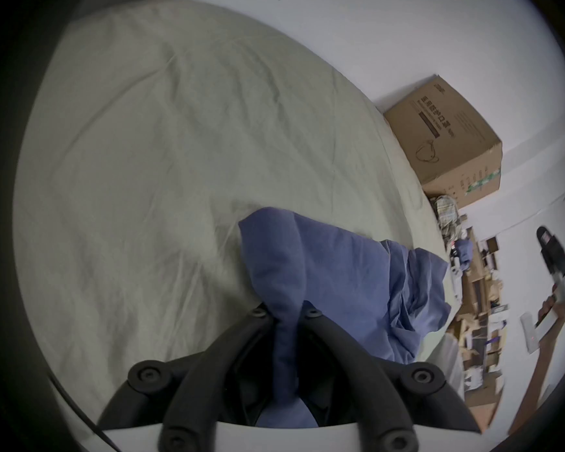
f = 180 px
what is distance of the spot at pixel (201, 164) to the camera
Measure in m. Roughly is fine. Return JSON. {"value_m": 0.12}
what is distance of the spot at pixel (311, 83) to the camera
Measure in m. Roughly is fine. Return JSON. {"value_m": 0.33}
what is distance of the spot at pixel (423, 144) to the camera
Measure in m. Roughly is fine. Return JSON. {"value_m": 0.69}
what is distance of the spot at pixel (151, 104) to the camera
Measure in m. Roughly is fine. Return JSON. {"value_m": 0.11}
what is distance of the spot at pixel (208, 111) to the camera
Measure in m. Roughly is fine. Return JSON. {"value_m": 0.14}
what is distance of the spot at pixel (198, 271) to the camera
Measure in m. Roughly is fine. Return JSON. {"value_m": 0.10}
